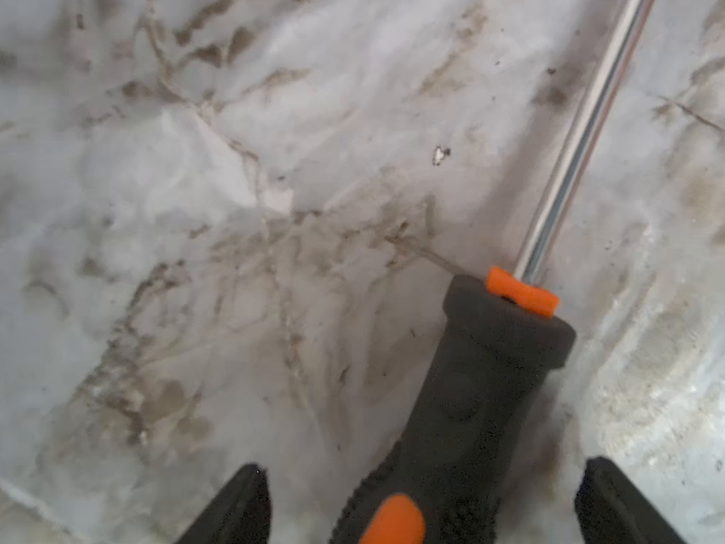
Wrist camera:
Please estimate the fingertips' distance from the screwdriver @ (488, 361). In inches, please.
=> ~1.3 inches
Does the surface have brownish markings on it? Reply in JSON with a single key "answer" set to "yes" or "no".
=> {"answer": "yes"}
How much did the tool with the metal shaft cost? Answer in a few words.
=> Can't tell from the photo.
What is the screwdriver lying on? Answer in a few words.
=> A marble-patterned surface.
